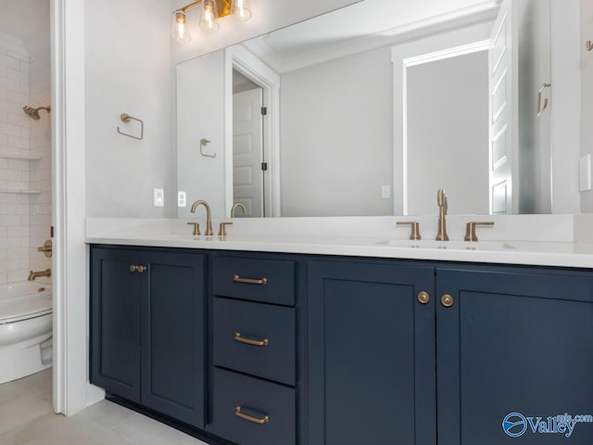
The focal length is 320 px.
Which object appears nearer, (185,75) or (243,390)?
(243,390)

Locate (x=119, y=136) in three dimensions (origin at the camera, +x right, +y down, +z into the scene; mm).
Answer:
(-1022, -493, 1867)

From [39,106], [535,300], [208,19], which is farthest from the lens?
[39,106]

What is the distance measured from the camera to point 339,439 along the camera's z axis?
1029 mm

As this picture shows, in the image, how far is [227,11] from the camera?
1933mm

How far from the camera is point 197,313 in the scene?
4.35ft

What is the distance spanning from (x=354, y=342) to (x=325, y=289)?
183 millimetres

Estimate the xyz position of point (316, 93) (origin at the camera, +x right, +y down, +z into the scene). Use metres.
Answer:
(0.10, -0.67, 1.68)

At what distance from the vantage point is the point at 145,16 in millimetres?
2016

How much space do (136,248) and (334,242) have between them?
37.5 inches

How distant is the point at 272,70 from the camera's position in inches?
70.5

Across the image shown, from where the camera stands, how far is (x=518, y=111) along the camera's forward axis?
4.25 ft

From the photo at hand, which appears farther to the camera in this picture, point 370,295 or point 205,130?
point 205,130

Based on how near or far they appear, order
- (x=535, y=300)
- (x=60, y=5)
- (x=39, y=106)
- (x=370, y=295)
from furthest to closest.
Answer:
1. (x=39, y=106)
2. (x=60, y=5)
3. (x=370, y=295)
4. (x=535, y=300)

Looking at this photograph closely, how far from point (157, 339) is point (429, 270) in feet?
3.94

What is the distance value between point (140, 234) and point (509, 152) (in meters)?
1.93

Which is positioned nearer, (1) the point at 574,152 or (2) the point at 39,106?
(1) the point at 574,152

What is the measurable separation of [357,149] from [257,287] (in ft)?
2.74

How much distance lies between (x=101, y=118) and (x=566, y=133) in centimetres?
216

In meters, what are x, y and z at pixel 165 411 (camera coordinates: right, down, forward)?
(-0.58, 0.83, 1.43)

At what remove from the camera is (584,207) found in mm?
1132

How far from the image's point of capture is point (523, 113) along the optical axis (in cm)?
130

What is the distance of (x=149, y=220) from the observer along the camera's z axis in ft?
6.64
